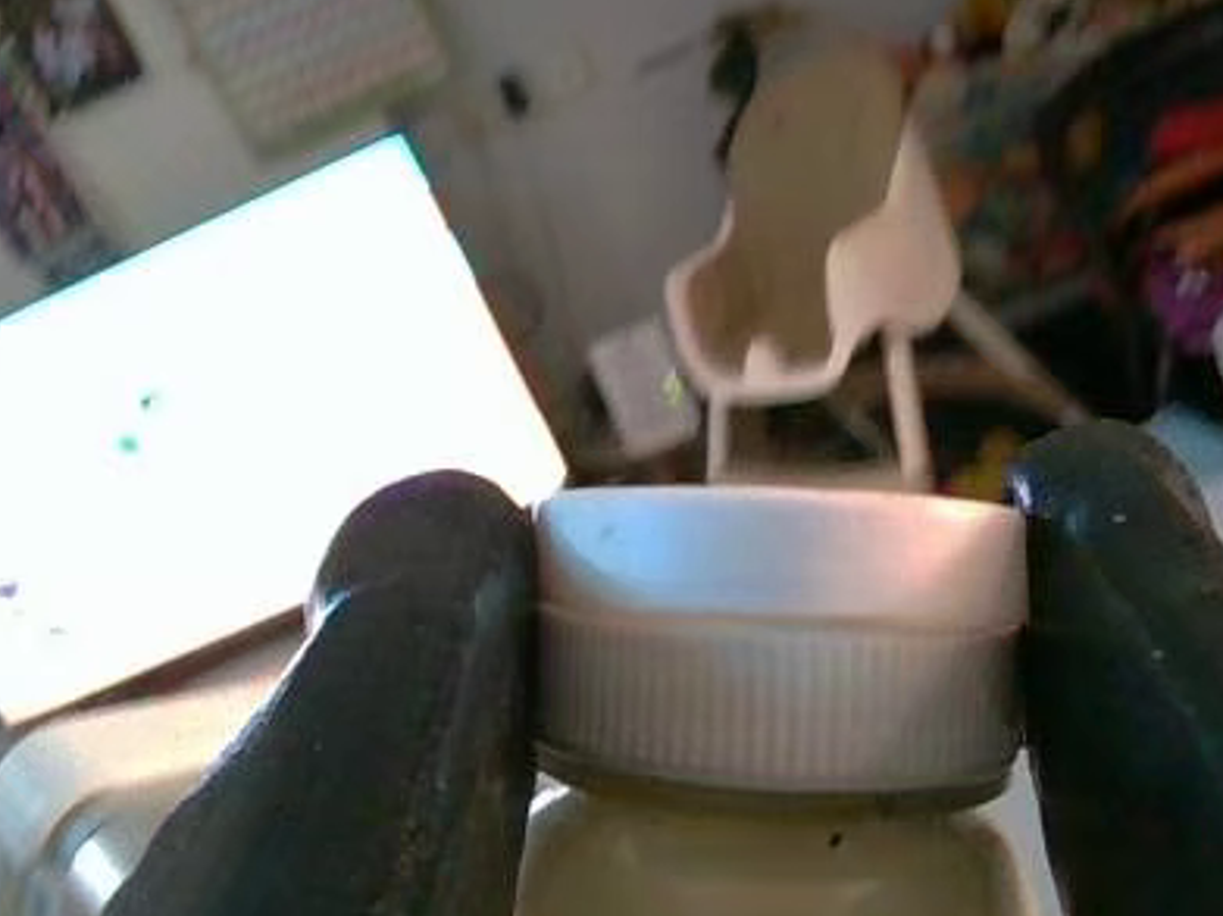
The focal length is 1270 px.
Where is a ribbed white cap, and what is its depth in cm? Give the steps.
Pixel: (777, 617)
Edges: (538, 634), (1010, 651)
Apparent size = √((1010 - 538)² + (651 - 634)²) = 472 px
Physical size ≈ 3.3 cm
Distance from the camera = focal length × physical size / apparent size = 1270 × 3.3 / 472 = 8.9 cm
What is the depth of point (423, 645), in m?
0.08
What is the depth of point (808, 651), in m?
0.09
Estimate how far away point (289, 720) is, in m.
0.07
